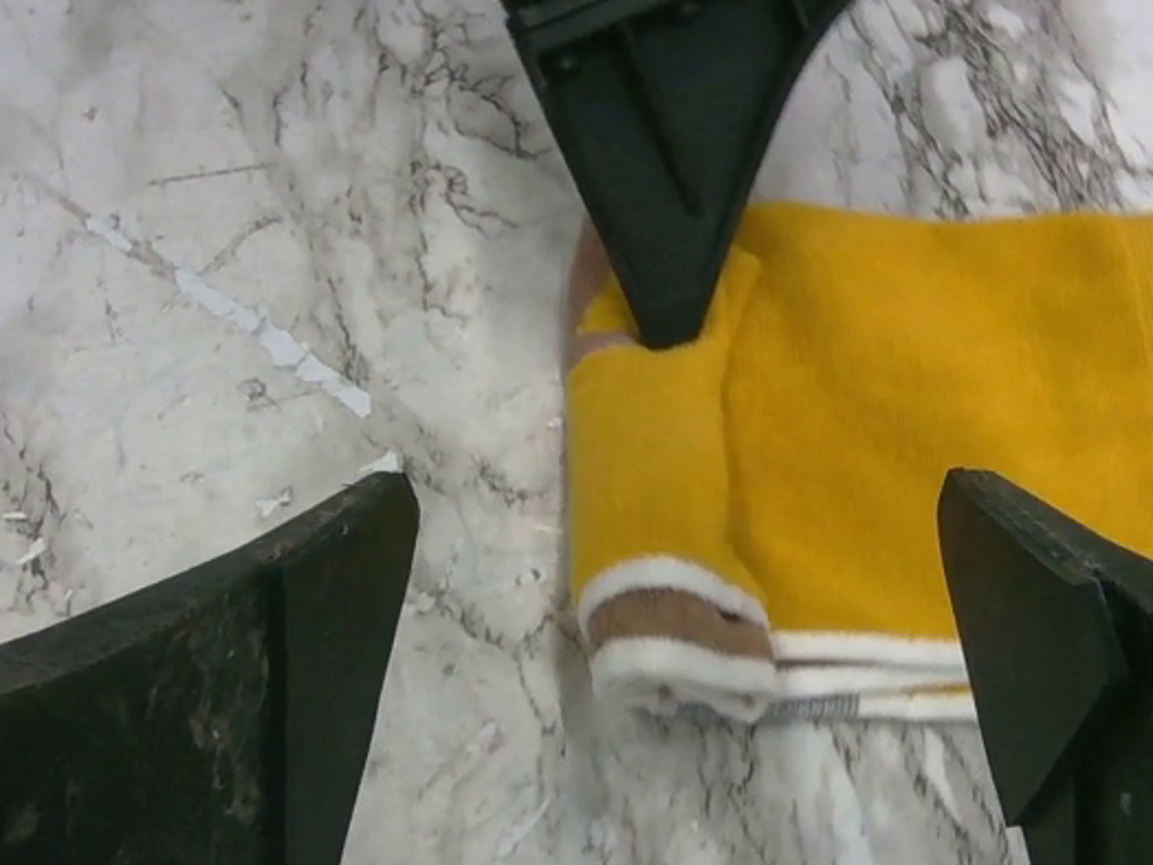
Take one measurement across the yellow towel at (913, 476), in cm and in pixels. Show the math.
True span ≈ 13.5 cm
Edges: (913, 221), (913, 718)
Apparent span = 718 - 221 = 497 px
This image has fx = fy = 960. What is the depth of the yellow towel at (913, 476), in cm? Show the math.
Depth = focal length · true span / apparent span = 960 · 13.5 / 497 = 26.1 cm
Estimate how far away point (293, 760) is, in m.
0.104
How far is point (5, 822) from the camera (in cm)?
6.3
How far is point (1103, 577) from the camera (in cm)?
9.7
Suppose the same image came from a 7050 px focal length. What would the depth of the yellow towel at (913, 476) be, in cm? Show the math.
Depth = focal length · true span / apparent span = 7050 · 13.5 / 497 = 191.5 cm
